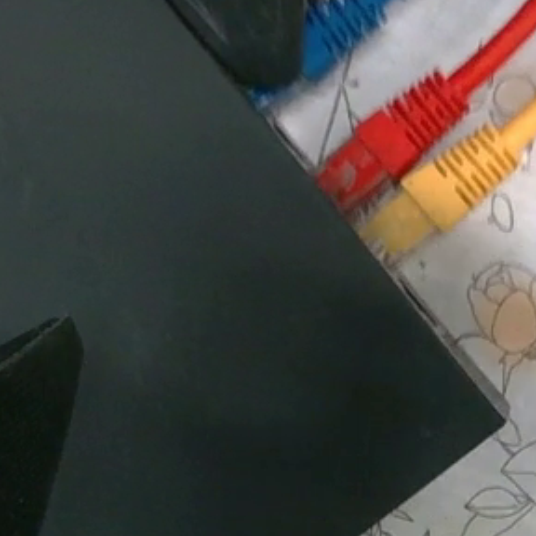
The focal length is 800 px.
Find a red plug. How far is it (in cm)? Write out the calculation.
Location: (415, 120)
Edge pixels: (331, 195), (452, 86)
Size in pixels = sqrt((452 - 331)**2 + (195 - 86)**2) = 163 px
Actual size ~ 3.3 cm
Depth = focal length * actual size / size in pixels = 800 * 3.3 / 163 = 16.2 cm
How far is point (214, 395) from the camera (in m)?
0.157
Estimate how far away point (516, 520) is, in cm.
16.6
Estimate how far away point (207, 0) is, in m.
0.159
